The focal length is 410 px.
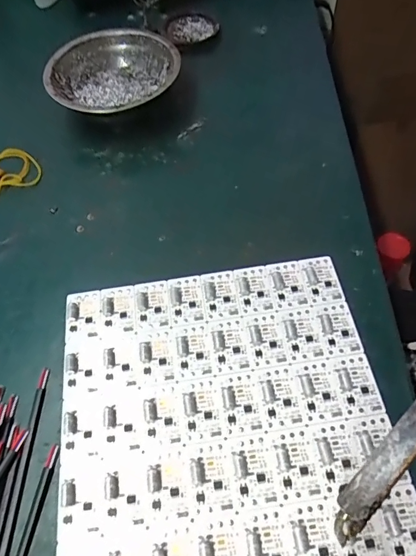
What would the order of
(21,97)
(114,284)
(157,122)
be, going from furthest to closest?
1. (21,97)
2. (157,122)
3. (114,284)

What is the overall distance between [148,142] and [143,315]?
0.576ft

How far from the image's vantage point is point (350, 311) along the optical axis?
11.65 inches

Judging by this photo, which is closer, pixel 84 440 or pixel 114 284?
pixel 84 440

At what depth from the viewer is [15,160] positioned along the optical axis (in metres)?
0.38

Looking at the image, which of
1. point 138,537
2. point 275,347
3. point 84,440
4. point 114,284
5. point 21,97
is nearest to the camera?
point 138,537

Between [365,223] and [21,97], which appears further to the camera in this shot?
[21,97]

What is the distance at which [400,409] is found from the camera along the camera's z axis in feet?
0.86

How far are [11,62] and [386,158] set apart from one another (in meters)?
0.76

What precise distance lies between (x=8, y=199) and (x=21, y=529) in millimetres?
257

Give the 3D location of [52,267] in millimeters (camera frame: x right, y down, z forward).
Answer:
(-124, -8, 327)

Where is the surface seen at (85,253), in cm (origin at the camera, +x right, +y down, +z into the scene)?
(-9.9, -2.0, 33.2)

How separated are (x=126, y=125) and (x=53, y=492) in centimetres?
30.8

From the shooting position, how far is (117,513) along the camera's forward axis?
236 millimetres

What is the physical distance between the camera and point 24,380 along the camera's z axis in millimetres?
280

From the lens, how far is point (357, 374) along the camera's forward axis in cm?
27.2

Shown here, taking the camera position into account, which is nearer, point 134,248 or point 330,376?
point 330,376

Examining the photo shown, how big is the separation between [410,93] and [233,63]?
45.7 centimetres

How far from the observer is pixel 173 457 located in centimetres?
25.0

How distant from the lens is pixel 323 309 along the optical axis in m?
0.30

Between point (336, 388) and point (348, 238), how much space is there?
0.402 ft

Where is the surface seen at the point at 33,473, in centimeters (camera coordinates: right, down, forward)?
(-10.6, 11.8, 24.9)

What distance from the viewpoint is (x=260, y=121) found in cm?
39.2
